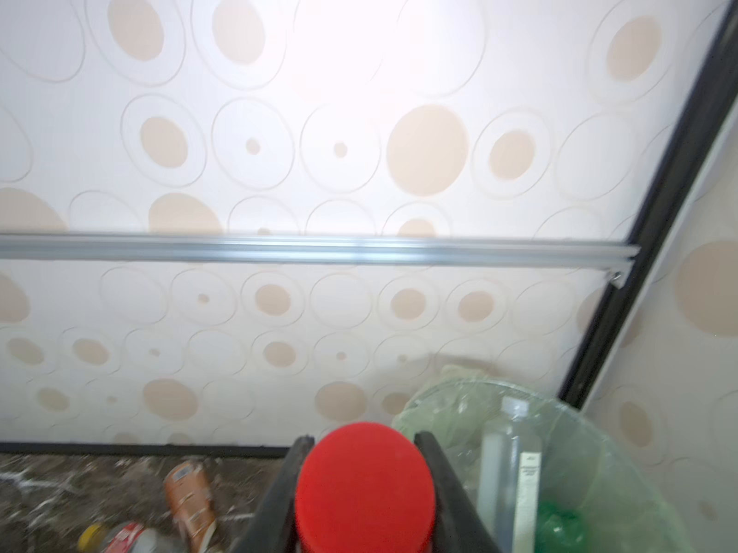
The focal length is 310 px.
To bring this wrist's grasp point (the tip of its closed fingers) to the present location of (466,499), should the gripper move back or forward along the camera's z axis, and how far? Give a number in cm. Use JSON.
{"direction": "back", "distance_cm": 2.7}

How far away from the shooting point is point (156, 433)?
2.107 ft

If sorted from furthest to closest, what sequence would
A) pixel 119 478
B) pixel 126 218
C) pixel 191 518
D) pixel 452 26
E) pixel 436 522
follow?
pixel 119 478 → pixel 191 518 → pixel 126 218 → pixel 452 26 → pixel 436 522

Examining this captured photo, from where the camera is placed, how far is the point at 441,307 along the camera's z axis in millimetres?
516

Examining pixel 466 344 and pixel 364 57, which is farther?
pixel 466 344

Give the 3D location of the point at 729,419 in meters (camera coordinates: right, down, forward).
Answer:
(0.408, 0.151, 0.356)

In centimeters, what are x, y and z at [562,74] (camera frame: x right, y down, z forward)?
(22.8, -22.3, 36.6)

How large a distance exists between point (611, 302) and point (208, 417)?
0.75m

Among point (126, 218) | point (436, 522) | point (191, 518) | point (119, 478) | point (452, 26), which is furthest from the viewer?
point (119, 478)

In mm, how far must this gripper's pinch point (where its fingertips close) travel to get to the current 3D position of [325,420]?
599

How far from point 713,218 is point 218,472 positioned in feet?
2.75

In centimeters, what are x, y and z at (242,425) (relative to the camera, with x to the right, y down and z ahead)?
(-26.2, 29.0, 64.1)

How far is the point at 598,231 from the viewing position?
17.92 inches

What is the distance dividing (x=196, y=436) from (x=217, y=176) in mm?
526

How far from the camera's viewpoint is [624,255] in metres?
0.44

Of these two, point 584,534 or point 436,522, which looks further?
point 584,534

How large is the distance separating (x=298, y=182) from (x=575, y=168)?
372 millimetres

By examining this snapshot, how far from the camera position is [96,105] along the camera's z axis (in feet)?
1.22

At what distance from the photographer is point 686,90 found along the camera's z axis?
37.7 cm

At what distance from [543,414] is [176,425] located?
0.67 metres

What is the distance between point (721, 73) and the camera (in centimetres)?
34.9

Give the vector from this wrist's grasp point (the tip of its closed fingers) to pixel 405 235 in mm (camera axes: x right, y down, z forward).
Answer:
(55, -106, 359)

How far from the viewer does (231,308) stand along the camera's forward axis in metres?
0.51

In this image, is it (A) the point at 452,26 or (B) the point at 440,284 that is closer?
(A) the point at 452,26

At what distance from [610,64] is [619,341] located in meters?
0.38

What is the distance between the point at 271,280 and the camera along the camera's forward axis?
19.27 inches

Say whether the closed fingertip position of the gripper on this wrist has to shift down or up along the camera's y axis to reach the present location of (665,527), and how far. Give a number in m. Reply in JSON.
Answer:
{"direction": "down", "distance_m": 0.163}
